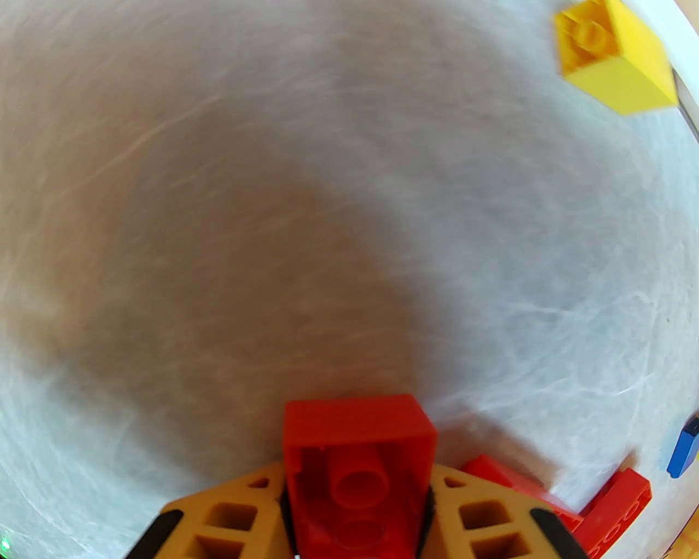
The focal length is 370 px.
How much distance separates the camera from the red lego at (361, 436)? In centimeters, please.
The depth is 7 centimeters.

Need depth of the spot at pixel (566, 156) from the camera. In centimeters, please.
It's roughly 10 centimeters from the lens.

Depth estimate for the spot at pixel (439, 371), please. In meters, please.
Its depth is about 0.10 meters.

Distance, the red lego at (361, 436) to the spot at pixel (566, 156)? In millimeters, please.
I get 104 millimeters.

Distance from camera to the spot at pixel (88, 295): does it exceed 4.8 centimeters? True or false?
True.

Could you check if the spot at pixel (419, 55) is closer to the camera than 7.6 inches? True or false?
True.

